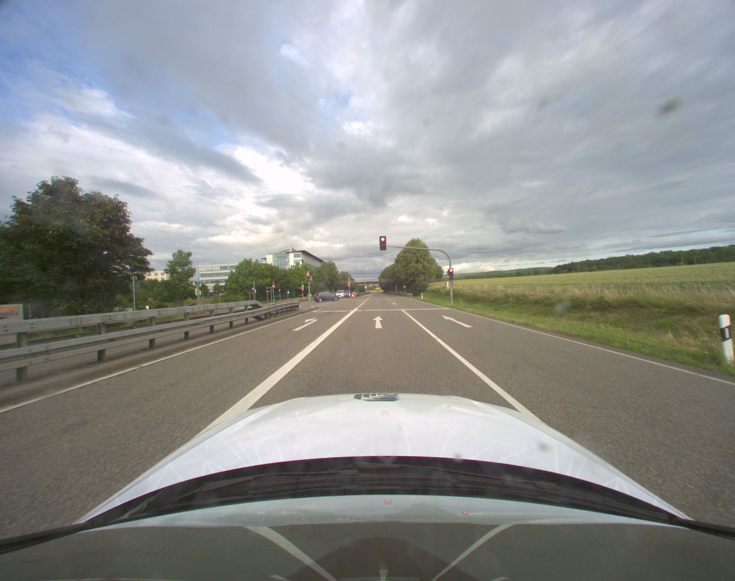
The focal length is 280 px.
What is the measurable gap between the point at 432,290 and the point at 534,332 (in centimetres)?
4547

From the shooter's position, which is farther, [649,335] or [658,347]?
[649,335]

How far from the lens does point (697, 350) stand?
5.62 metres

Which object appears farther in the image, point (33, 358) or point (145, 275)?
point (145, 275)

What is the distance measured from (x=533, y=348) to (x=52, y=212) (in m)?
23.7

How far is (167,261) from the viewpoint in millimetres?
58858

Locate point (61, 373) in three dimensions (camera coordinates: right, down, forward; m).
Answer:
(-5.76, 1.55, 5.08)

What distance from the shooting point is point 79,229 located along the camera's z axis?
1559 cm

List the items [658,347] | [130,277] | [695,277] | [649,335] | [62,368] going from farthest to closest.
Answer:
[130,277]
[695,277]
[649,335]
[658,347]
[62,368]

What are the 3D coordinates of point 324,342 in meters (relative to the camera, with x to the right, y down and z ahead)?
(-1.42, 1.56, 8.09)

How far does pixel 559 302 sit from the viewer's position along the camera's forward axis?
15358mm

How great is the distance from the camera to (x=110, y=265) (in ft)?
61.2

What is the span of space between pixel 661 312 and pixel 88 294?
96.8 ft

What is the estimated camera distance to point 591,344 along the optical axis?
7105 millimetres

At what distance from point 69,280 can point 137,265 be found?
3217 millimetres

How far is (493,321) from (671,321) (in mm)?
5610

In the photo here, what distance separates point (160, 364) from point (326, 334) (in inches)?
182

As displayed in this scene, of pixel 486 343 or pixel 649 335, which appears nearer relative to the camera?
pixel 486 343

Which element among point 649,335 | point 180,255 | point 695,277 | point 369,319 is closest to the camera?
point 649,335

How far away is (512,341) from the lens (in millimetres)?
7696

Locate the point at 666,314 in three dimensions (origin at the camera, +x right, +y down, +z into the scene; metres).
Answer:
(10.42, 0.91, 9.76)

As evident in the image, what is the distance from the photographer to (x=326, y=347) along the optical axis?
24.0 ft

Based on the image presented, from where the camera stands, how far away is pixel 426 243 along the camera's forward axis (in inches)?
2663
